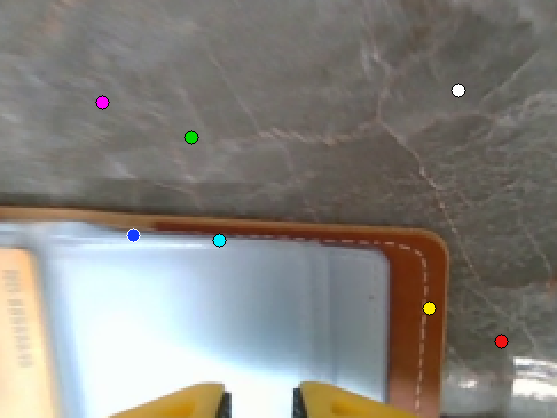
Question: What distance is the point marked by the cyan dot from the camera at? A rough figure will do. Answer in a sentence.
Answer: That's 107 millimeters.

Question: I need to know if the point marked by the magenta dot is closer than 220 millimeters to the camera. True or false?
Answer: true

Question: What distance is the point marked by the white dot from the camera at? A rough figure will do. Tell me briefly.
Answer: 89 millimeters or so.

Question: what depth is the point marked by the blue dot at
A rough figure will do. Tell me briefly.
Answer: About 111 millimeters from the camera.

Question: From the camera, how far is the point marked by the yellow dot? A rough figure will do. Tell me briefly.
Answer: Looks like 100 millimeters.

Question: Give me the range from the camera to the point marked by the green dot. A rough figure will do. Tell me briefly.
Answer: About 105 millimeters.

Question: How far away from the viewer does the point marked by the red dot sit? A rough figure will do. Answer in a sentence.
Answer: I'd say 99 millimeters.

